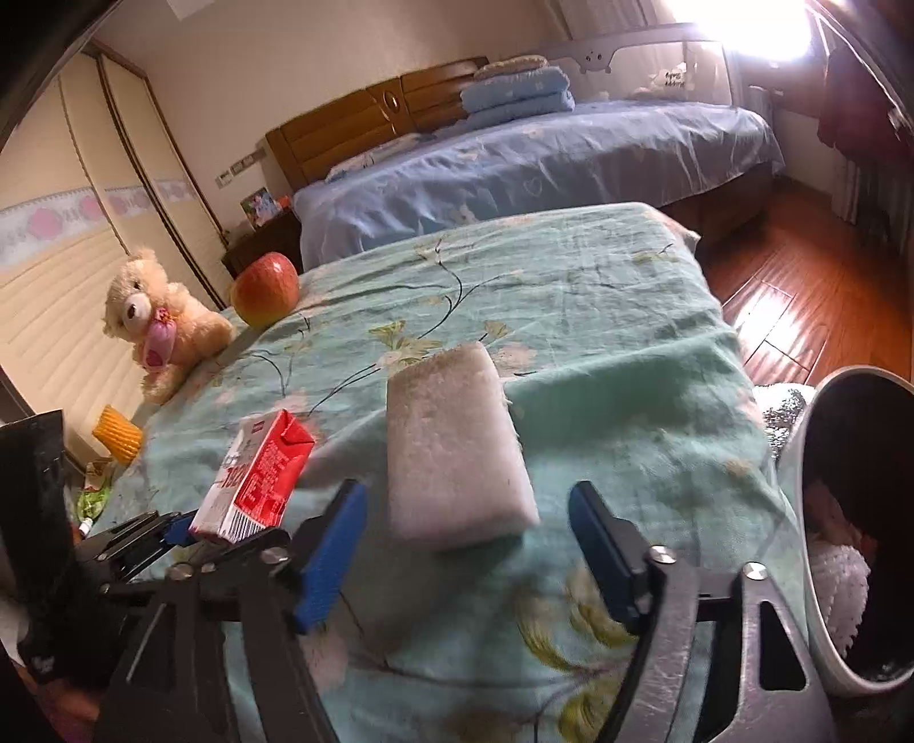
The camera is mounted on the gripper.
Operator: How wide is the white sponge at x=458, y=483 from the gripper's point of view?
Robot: 4.9 centimeters.
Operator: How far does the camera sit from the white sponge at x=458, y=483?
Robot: 11.6 centimeters.
